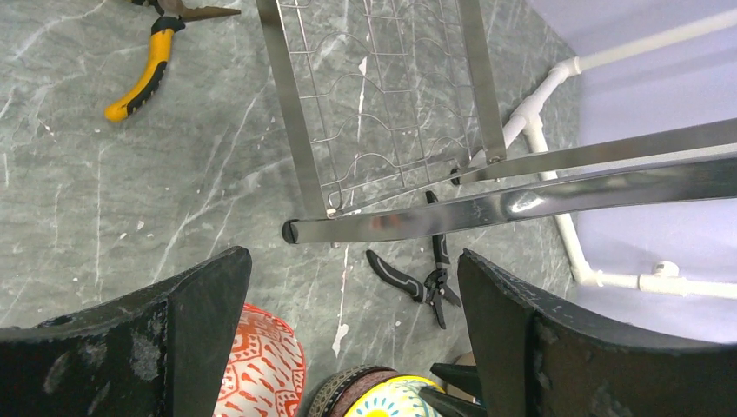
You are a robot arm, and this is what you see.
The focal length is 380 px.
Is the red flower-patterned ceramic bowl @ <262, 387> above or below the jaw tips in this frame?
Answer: below
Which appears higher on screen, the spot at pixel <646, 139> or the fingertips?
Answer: the spot at pixel <646, 139>
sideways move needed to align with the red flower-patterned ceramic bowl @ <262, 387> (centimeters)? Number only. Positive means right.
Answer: -7.0
